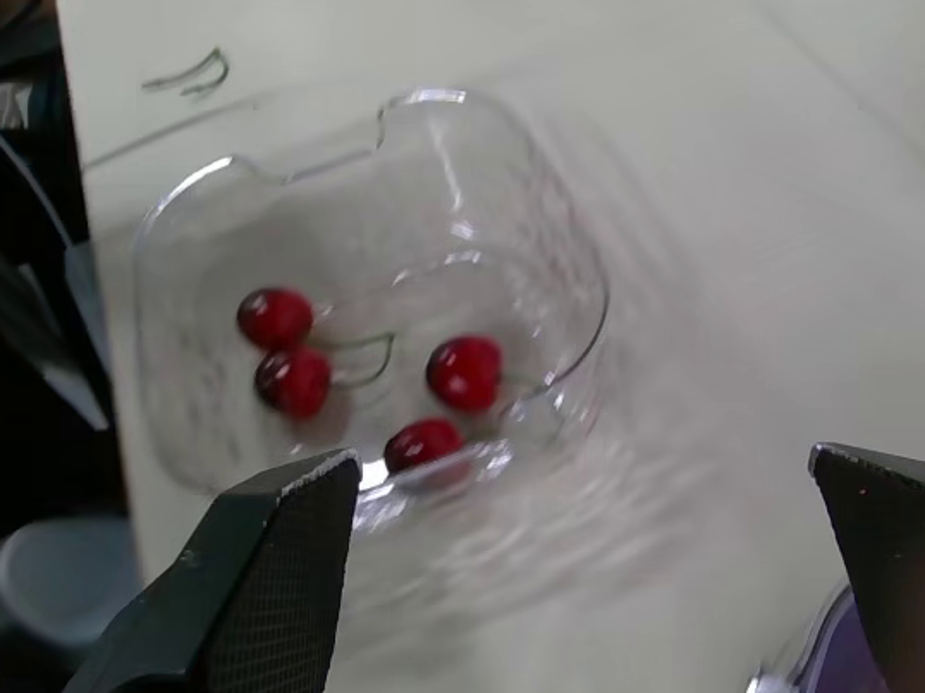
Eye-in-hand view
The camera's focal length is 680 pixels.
Planning a pinch grasp: is the red cherry near (x=274, y=317) narrower than the 6 centimeters finger gap?
Answer:
yep
The bowl — depth, in centimeters? Just the number.
Answer:
33
